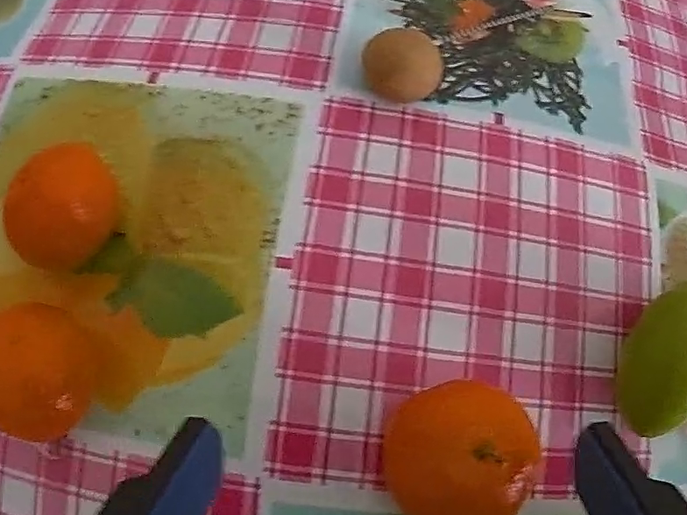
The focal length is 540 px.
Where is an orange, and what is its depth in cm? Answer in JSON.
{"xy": [459, 446], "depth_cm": 11.7}
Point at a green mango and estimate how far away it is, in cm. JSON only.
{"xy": [683, 350], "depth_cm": 13.7}
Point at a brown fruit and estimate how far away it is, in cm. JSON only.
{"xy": [400, 62], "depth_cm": 16.0}
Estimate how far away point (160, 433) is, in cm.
13.6
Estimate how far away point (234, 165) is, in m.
0.161
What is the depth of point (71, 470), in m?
0.127
